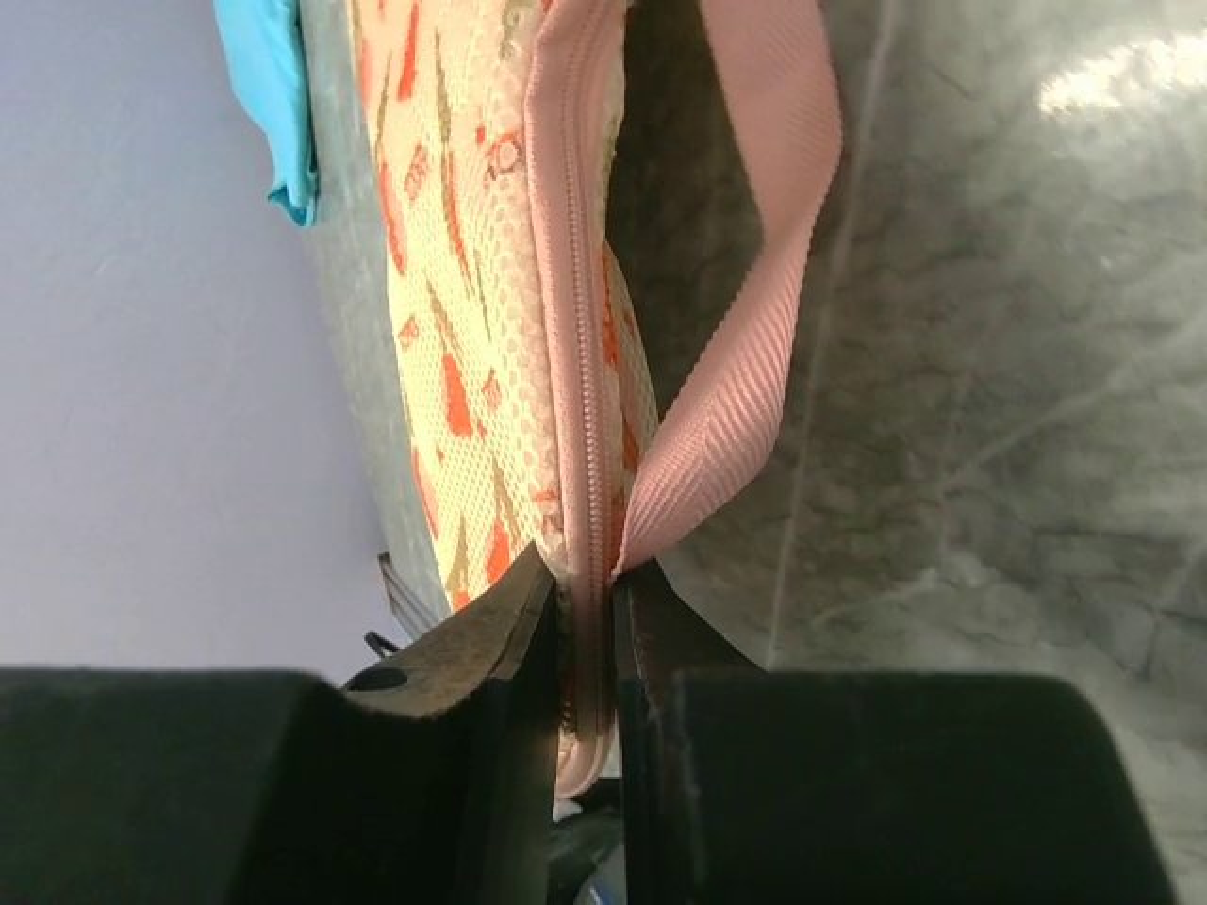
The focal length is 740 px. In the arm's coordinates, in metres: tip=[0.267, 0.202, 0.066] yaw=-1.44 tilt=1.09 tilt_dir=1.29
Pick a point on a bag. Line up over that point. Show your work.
Bag: at (493, 102)
Where the gripper would land: (799, 470)
Offset right in the image ≈ -0.020 m
Offset up in the image ≈ 0.079 m
Image right, in the arm's axes = (cos(yaw), sin(yaw)) = (cos(-1.44), sin(-1.44)) = (0.130, -0.991)
Image up, in the arm's axes = (-sin(yaw), cos(yaw)) = (0.991, 0.130)
Move = offset right × image right + offset up × image up = -0.020 × (0.130, -0.991) + 0.079 × (0.991, 0.130) = (0.076, 0.030) m
New position = tip + move = (0.267, 0.202) + (0.076, 0.030) = (0.343, 0.232) m
Length of the move = √(0.076² + 0.030²) = 0.082 m
Lined up before the move (within 0.02 m)? 0.082 ≥ 0.02, so no
